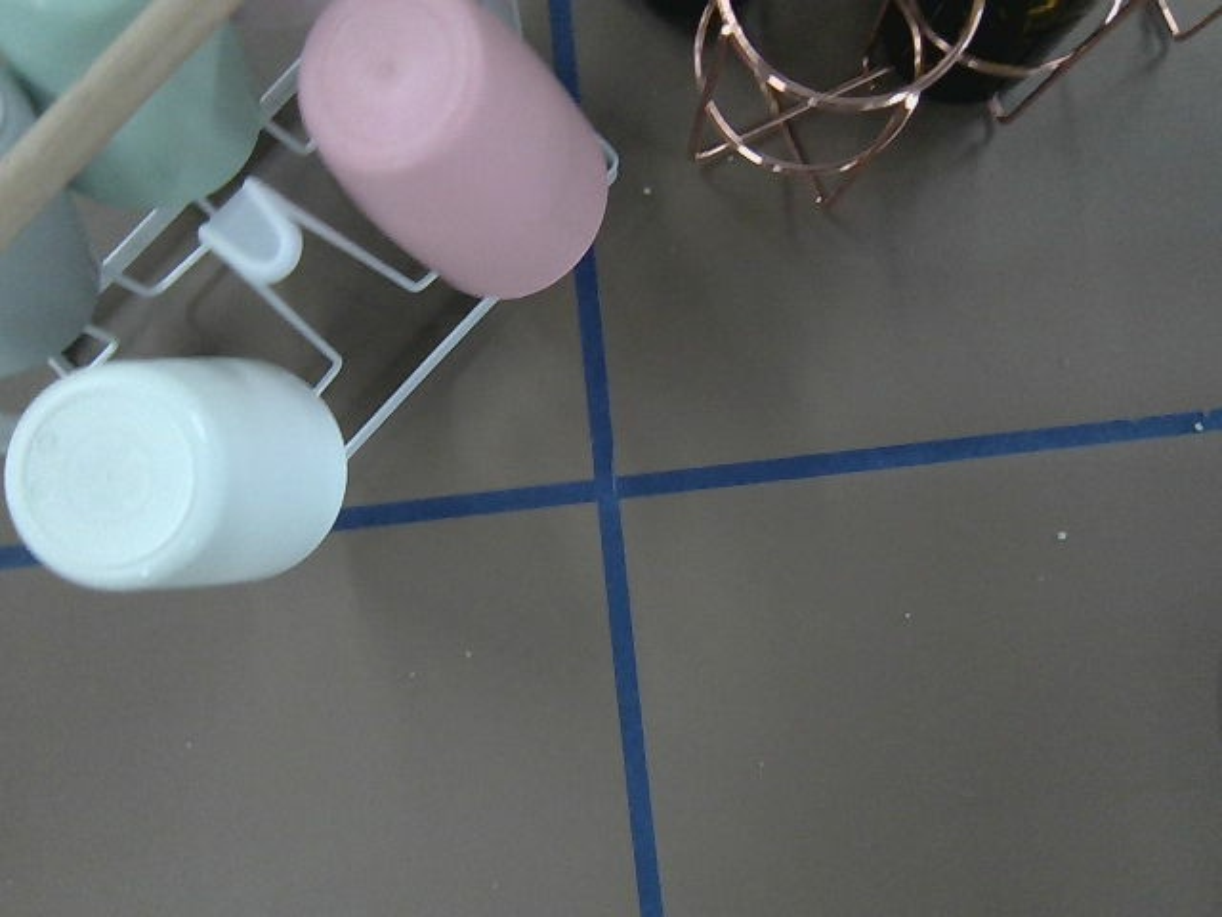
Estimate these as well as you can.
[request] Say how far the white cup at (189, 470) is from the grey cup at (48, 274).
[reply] ~11 cm.
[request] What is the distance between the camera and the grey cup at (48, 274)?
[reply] ~29 cm.
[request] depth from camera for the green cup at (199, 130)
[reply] ~29 cm.
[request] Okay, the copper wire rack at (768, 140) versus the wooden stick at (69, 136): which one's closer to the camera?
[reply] The wooden stick.
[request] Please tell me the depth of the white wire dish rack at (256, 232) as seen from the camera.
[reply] ~23 cm.
